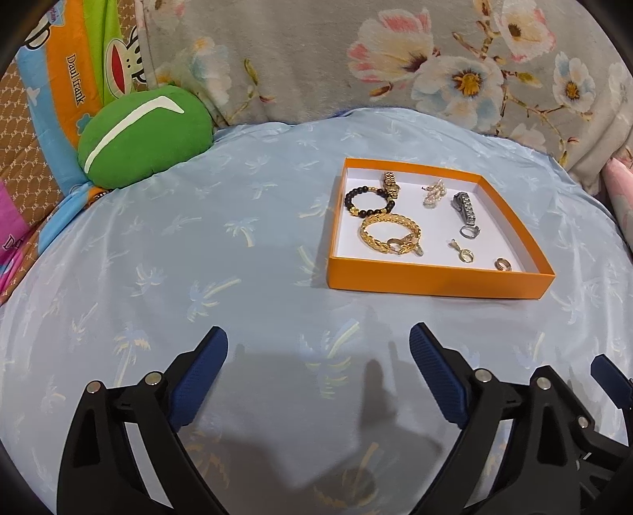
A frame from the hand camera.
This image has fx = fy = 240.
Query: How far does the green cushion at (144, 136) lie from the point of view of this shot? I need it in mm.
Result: 381 mm.
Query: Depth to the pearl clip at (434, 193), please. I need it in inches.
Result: The depth is 11.0 in.
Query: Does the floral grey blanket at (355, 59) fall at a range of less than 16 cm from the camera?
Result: no
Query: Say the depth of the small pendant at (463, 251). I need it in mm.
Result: I'd estimate 204 mm.
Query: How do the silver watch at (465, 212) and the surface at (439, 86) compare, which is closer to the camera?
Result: The silver watch at (465, 212), it seems.
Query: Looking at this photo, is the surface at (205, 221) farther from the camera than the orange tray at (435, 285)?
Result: yes
